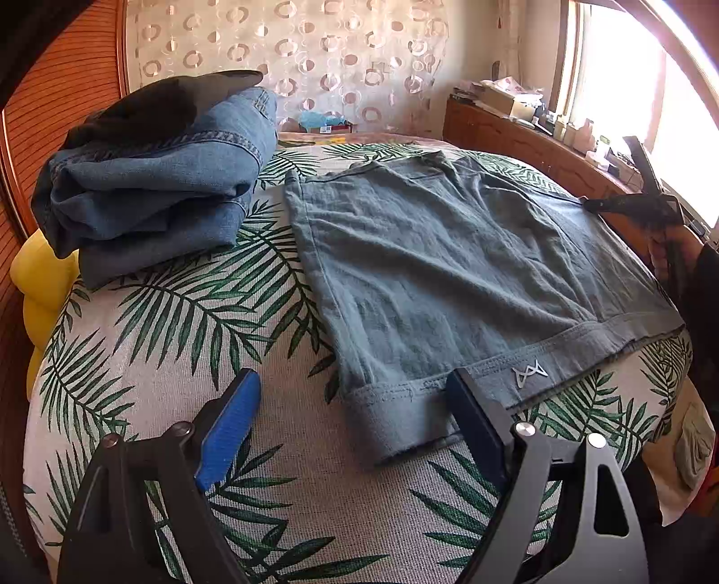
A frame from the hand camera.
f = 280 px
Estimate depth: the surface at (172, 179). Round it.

approx. 13 cm

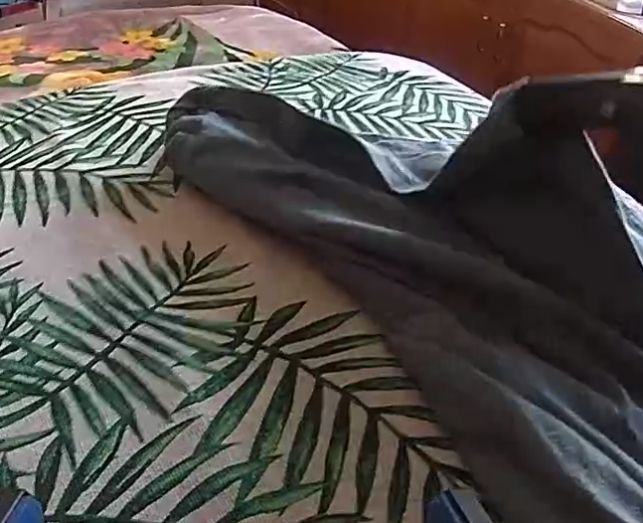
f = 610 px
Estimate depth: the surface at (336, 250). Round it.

approx. 24 cm

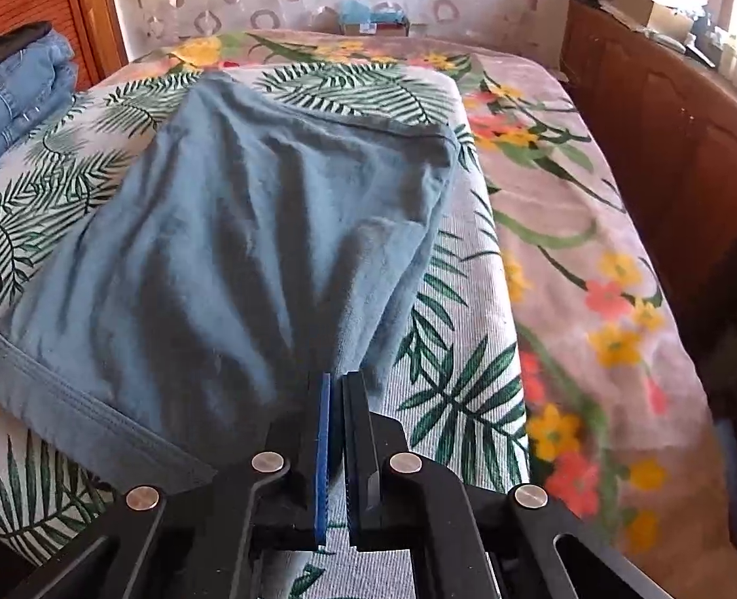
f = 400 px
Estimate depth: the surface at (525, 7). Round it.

approx. 145 cm

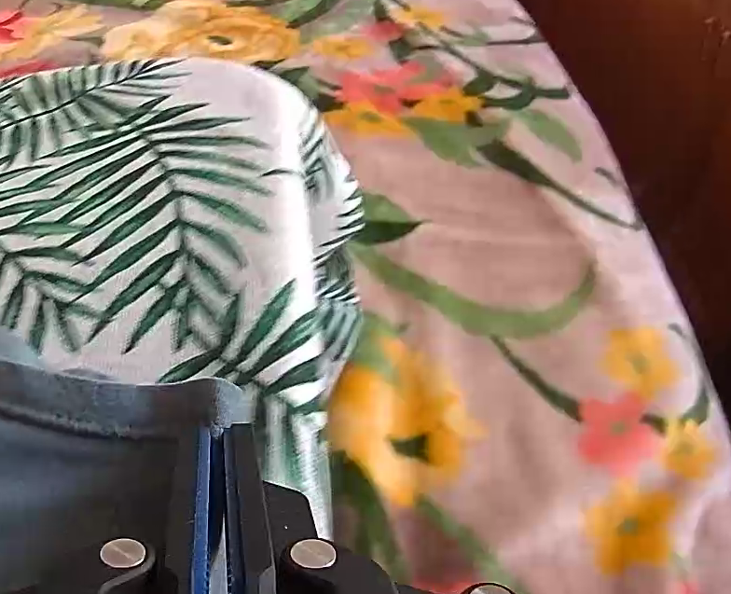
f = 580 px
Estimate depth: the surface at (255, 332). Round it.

approx. 15 cm

